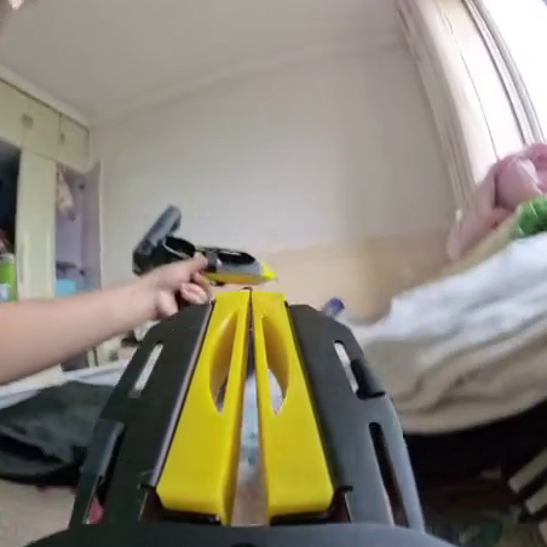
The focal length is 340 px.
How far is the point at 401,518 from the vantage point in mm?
53

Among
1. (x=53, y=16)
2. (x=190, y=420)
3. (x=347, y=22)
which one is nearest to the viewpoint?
(x=190, y=420)

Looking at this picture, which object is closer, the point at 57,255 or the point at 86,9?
the point at 86,9

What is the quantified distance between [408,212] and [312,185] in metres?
0.923

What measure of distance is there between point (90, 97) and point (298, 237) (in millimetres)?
3035

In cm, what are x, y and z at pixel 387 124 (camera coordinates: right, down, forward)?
(112.0, -144.8, 307.5)

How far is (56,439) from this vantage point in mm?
364

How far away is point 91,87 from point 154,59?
865mm

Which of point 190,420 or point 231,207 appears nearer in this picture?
point 190,420

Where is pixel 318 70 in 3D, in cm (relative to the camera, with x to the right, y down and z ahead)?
(50.9, -214.4, 328.5)

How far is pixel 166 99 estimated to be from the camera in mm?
3699

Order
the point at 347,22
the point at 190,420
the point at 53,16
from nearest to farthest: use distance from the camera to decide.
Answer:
1. the point at 190,420
2. the point at 53,16
3. the point at 347,22

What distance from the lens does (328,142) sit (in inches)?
126.25

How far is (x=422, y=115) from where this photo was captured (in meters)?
2.993

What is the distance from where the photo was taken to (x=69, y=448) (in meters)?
0.351

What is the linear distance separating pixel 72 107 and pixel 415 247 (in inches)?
167.02

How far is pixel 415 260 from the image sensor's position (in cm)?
293.9

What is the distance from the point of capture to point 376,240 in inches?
119.37

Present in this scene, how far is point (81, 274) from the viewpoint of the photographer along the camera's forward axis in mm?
3708

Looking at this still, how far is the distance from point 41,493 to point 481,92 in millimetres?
2912

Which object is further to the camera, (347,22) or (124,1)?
(347,22)

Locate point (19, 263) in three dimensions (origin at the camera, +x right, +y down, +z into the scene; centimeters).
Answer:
(-248.4, -14.0, 279.0)

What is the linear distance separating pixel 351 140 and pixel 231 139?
1.229 m
